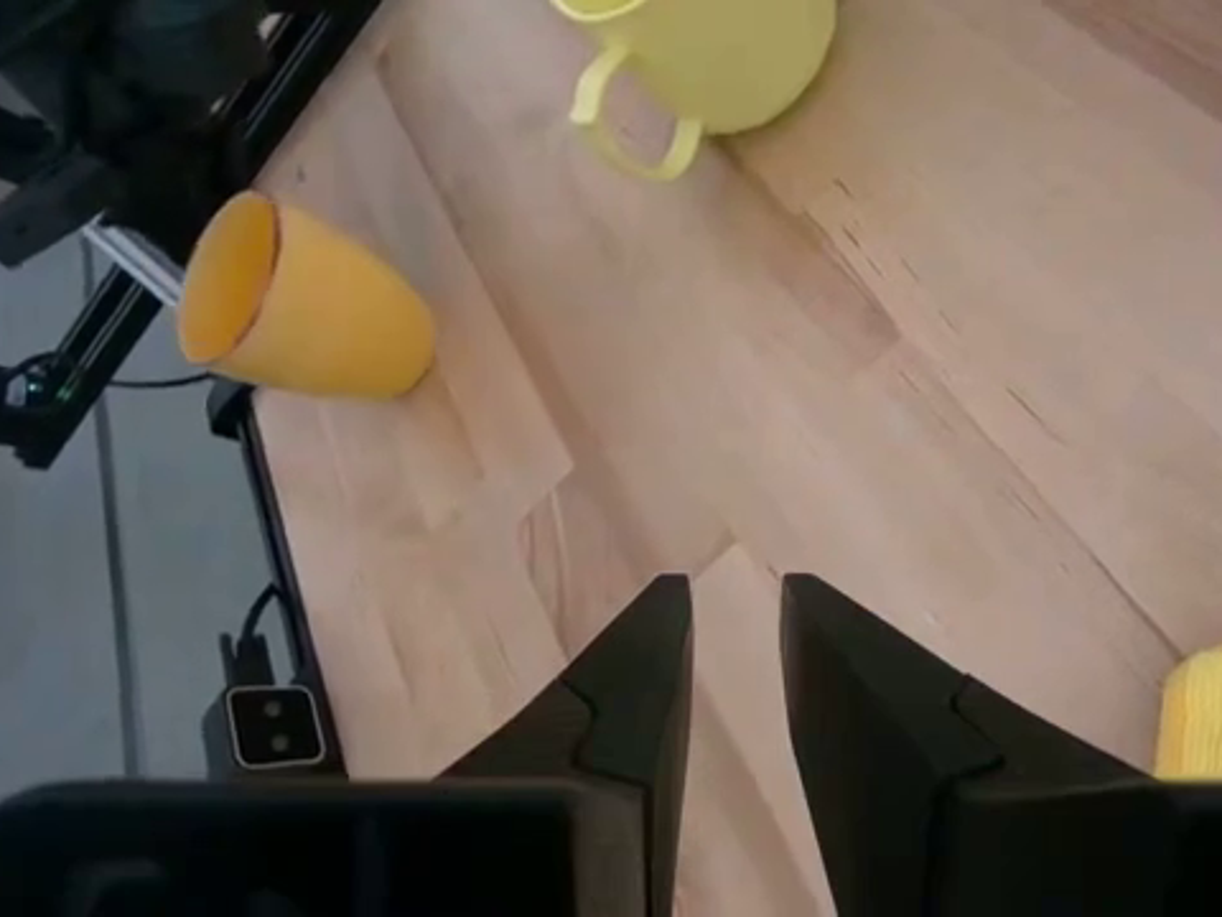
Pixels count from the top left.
**Question:** Would the orange cup at [304, 319] be too wide to fit between fingers spread 0.039 m apart? Return JSON.
**Answer:** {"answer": true}

**Question:** In the frame, which way do you look from the orange cup at [304, 319] to find the yellow-green mug at [721, 54]: down or up? Return JSON.
**Answer:** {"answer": "up"}

**Question:** To be centred horizontally in the shot, must the orange cup at [304, 319] move to the right or to the left? Return JSON.
**Answer:** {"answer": "right"}

